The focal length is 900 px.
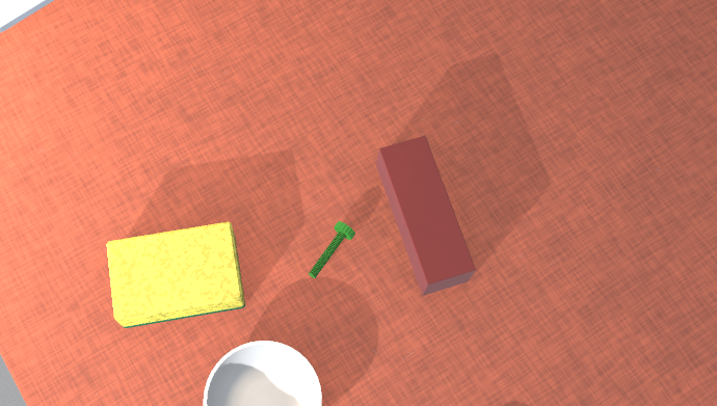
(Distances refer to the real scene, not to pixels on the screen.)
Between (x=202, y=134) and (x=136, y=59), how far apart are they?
101mm

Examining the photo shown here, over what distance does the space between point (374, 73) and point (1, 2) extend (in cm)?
36.3

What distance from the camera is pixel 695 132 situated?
33.86 inches

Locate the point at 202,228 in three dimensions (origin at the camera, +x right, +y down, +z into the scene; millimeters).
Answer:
(-134, 22, 770)

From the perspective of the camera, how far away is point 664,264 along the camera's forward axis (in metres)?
0.816

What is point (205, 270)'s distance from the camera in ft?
2.488

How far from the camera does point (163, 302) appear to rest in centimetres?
74.8

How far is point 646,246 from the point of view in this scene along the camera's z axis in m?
0.821

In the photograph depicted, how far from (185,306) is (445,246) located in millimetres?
224

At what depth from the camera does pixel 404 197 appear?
0.781 meters

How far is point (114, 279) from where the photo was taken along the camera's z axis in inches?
29.61

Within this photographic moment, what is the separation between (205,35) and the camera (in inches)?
34.28

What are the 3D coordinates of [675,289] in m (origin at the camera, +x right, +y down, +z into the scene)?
(0.283, 0.077, 0.809)

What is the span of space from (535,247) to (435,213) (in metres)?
0.105

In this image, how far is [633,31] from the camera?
893 millimetres

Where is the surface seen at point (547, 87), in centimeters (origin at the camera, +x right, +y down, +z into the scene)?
(18.0, -11.0, 86.9)
